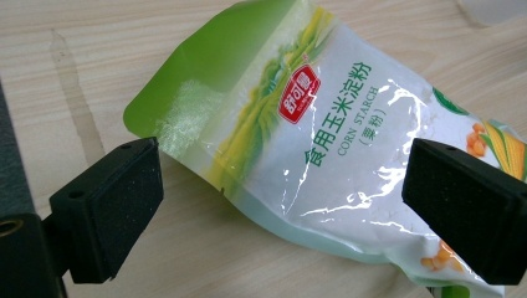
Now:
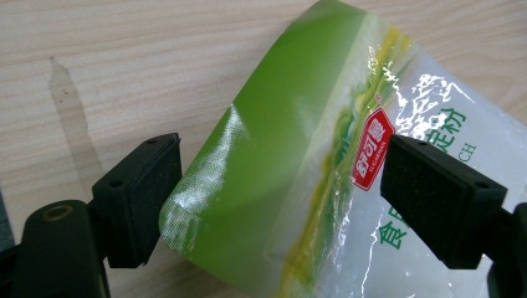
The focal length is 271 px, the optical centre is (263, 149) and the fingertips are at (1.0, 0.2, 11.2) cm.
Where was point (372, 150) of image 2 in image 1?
[300, 95]
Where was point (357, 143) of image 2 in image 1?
[284, 85]
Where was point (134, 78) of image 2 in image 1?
[116, 46]
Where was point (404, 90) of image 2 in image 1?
[327, 51]
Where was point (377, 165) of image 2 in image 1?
[304, 107]
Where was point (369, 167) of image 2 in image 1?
[297, 107]
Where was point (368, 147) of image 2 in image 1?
[296, 92]
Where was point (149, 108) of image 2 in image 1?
[127, 68]
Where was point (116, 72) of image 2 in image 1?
[102, 41]
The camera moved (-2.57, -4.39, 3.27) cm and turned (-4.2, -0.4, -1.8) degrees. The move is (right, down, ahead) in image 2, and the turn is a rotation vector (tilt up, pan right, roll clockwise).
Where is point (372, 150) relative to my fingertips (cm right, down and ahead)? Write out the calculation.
In image 1: (300, 95)
Lens distortion: small
Without the rotation = (300, 95) rotated by (4.2, 0.4, 1.8) degrees = (305, 75)
Disparity in y = 75 − 150 = -75 px
Pixels from centre = 75 − 149 = -74 px
Depth = (focal length × move down − pixels from centre × move ahead) ÷ disparity = (271 × (-4.39) − (-74) × 3.27) ÷ (-75) = (-1189.69 − (-241.98)) ÷ (-75) = -947.71 ÷ (-75) = 12.6 cm
Right of the camera = (x − centre x) × depth ÷ focal length = (372 − 263) × 12.6 ÷ 271 = 5.1 cm
Down from the camera = (y − centre y) × depth ÷ focal length = (150 − 149) × 12.6 ÷ 271 = 0.0 cm
From the fingertips = (right, down, depth) − fingertips = (5.1, 0.0, 12.6) − (1.0, 0.2, 11.2) = (4.1, -0.2, 1.4) cm
Would closing now pinch that exact spot? maybe
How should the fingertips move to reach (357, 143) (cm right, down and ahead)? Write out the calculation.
In image 1: (284, 85)
Lens distortion: small
Without the rotation = (284, 85) rotated by (4.2, 0.4, 1.8) degrees = (289, 64)
Disparity in y = 64 − 143 = -79 px
Pixels from centre = 64 − 149 = -85 px
Depth = (focal length × move down − pixels from centre × move ahead) ÷ disparity = (271 × (-4.39) − (-85) × 3.27) ÷ (-79) = (-1189.69 − (-277.95)) ÷ (-79) = -911.74 ÷ (-79) = 11.5 cm
Right of the camera = (x − centre x) × depth ÷ focal length = (357 − 263) × 11.5 ÷ 271 = 4.0 cm
Down from the camera = (y − centre y) × depth ÷ focal length = (143 − 149) × 11.5 ÷ 271 = -0.3 cm
From the fingertips = (right, down, depth) − fingertips = (4.0, -0.3, 11.5) − (1.0, 0.2, 11.2) = (3.0, -0.5, 0.3) cm
Would closing now pinch that exact spot? maybe
